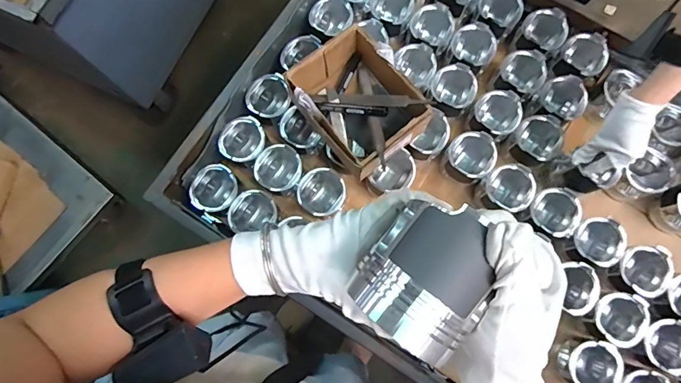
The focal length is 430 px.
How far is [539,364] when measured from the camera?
0.887 feet

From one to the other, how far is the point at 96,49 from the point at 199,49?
0.541 m

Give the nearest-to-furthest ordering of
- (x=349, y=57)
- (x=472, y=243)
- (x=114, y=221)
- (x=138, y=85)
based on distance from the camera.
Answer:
(x=472, y=243) → (x=349, y=57) → (x=138, y=85) → (x=114, y=221)

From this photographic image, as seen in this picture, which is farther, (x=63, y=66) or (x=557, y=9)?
(x=63, y=66)

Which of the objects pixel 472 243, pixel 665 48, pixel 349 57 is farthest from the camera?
pixel 349 57

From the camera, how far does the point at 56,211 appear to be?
3.968 feet

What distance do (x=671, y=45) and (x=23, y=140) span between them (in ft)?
5.039

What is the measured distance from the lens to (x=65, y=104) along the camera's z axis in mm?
1450

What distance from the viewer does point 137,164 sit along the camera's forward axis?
4.604ft

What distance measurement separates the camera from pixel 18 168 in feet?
4.023

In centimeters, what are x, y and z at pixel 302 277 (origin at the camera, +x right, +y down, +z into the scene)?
(-2.8, 6.4, 31.8)

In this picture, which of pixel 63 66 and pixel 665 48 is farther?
pixel 63 66

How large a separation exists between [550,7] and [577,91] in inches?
6.57

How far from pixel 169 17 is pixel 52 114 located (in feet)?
1.967

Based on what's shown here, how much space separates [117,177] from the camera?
1.379 meters

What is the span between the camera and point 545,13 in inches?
31.37

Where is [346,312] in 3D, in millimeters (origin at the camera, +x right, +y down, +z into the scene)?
(5, 88, 312)

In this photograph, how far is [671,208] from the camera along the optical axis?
0.755 m

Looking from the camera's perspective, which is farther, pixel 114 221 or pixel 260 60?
pixel 114 221

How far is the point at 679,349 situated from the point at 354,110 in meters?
0.665

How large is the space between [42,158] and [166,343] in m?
1.187

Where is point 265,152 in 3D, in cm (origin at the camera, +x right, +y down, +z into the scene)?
(-13.4, -6.9, 76.6)

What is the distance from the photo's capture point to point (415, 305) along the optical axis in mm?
266
